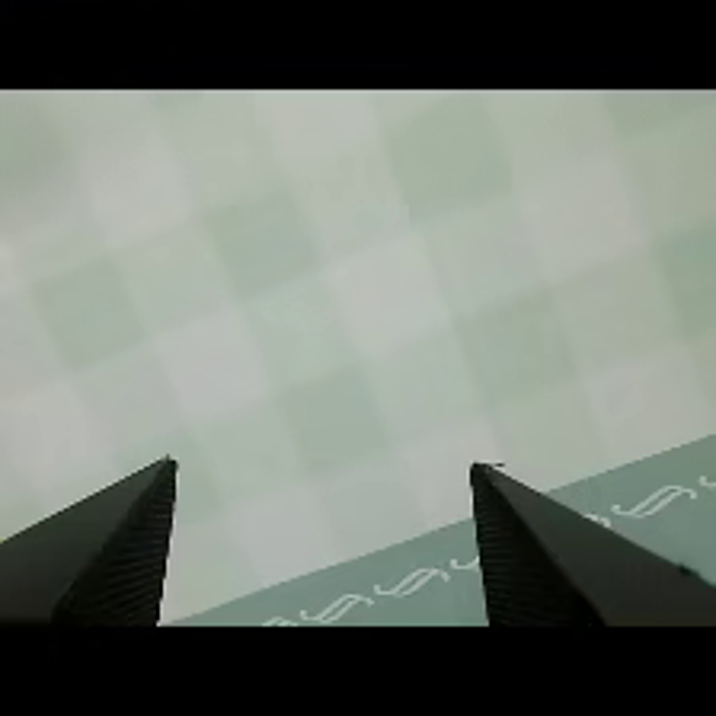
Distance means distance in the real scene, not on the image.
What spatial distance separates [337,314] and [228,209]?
59mm

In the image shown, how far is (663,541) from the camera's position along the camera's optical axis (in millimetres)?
310

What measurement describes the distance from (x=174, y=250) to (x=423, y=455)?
5.11 inches

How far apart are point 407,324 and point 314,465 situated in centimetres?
7.0

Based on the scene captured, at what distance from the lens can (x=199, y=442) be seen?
12.71 inches

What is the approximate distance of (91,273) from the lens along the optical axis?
12.24 inches

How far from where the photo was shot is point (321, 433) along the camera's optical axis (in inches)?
12.46

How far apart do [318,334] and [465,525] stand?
100 mm

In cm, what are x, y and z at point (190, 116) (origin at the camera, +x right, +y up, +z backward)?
(-5.5, 9.7, -29.3)

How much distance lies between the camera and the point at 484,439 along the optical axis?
31.0 centimetres

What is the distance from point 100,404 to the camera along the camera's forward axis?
32.4 cm

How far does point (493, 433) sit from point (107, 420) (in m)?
0.161

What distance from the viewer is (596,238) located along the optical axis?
28.7 centimetres

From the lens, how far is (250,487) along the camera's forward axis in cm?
32.5

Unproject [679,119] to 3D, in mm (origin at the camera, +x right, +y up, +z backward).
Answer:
(123, 90, -274)

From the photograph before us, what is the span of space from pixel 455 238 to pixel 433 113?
0.046 meters

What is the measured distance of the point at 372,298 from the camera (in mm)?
302

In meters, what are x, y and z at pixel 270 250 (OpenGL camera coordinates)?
(-0.025, 0.047, -0.302)
